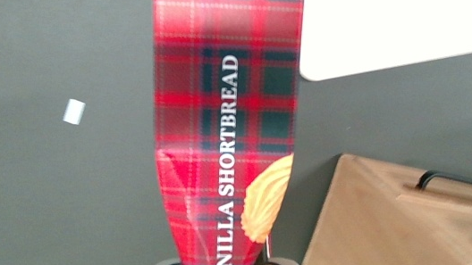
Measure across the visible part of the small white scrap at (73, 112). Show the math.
True span ≈ 3.8 cm
Opposite edges: (70, 123), (77, 100)
Apparent span = √((77 − 70)² + (123 − 100)²) = 24 px
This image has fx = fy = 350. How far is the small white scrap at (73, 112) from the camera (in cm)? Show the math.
Distance from the camera = focal length × true span / apparent span = 350 × 3.8 / 24 = 55.4 cm
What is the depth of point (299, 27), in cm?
8.8
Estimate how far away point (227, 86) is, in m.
0.09
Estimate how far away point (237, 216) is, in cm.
9.6
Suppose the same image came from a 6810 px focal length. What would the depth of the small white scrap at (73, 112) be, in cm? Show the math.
Distance from the camera = focal length × true span / apparent span = 6810 × 3.8 / 24 = 1078.2 cm
